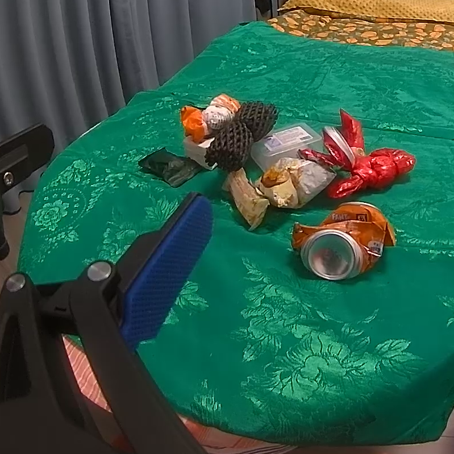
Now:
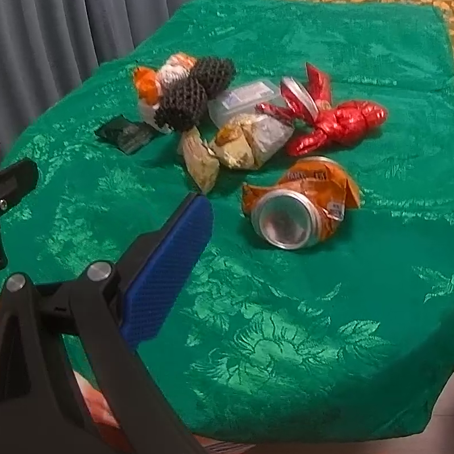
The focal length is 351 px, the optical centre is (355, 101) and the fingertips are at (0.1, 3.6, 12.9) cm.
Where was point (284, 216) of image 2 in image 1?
[331, 252]
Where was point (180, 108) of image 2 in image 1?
[231, 151]
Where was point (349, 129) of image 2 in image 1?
[382, 175]
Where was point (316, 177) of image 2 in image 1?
[358, 219]
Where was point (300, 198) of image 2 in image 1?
[346, 237]
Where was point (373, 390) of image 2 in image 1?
[403, 398]
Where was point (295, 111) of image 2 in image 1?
[337, 159]
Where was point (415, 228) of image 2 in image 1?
[440, 264]
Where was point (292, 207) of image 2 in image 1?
[338, 245]
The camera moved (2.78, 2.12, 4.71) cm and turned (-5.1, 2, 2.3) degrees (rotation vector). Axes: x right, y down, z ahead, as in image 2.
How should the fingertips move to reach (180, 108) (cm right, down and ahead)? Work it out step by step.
Match in image 1: (231, 151)
Lens distortion: too large to triangulate
Estimated depth ≈ 32.7 cm
Right of the camera ≈ -17.9 cm
Down from the camera ≈ 0.8 cm
Offset = (right, down, depth) - fingertips = (-17.9, 0.8, 32.7) - (0.1, 3.6, 12.9) = (-18.0, -2.8, 19.8) cm
If I closed now, would that point be between the fingertips? no
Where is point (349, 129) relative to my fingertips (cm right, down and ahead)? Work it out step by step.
Match in image 1: (382, 175)
Lens distortion: small
With the camera's turn undone = (382, 175) rotated by (5.1, -2, -2.3) degrees = (372, 142)
Parallax in x = 372 - 349 = 23 px
Pixels from centre = 372 - 355 = 17 px
Depth = (focal length × move right - pixels from centre × move ahead) / parallax = (351 × 2.78 - 17 × 4.71) / 23 = (975.78 - 80.07) / 23 = 895.71 / 23 = 38.9 cm
Right of the camera = (x - centre x) × depth / focal length = (349 - 355) × 38.9 / 351 = -0.7 cm
Down from the camera = (y - centre y) × depth / focal length = (129 - 101) × 38.9 / 351 = 3.1 cm
Offset = (right, down, depth) - fingertips = (-0.7, 3.1, 38.9) - (0.1, 3.6, 12.9) = (-0.8, -0.5, 26.0) cm
If I closed now, would that point be between the fingertips? no
